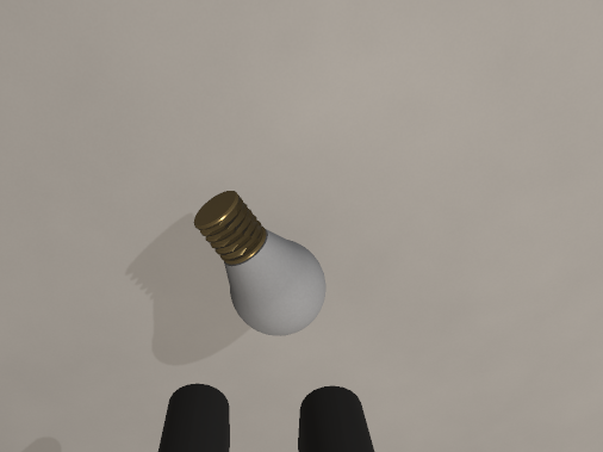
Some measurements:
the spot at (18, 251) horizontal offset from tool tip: 9 cm left.
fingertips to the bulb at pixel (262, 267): 5 cm.
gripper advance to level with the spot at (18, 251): 7 cm.
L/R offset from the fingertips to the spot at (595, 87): 10 cm right.
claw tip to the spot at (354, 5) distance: 11 cm.
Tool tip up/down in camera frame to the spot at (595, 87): Up.
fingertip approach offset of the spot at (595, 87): 8 cm.
